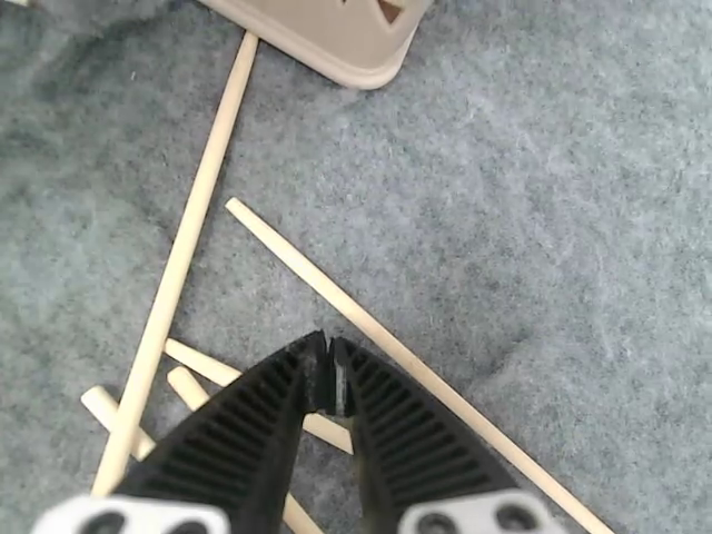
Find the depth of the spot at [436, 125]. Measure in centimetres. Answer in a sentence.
The camera is separated from the spot at [436, 125] by 18.8 centimetres.

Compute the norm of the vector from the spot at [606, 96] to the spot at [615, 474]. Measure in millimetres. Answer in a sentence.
The real-world distance between the spot at [606, 96] and the spot at [615, 474] is approximately 156 millimetres.

